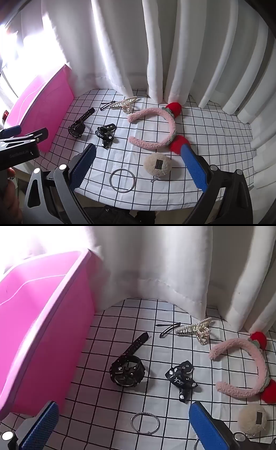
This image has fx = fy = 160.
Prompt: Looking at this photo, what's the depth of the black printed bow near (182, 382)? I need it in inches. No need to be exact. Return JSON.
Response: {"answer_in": 12}

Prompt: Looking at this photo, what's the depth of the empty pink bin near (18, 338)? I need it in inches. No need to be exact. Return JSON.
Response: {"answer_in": 14}

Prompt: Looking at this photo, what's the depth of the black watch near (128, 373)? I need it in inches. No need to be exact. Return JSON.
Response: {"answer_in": 11}

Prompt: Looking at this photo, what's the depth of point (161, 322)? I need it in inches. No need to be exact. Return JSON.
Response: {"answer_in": 16}

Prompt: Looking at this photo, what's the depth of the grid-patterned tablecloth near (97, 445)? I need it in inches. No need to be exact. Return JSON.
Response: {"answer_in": 10}

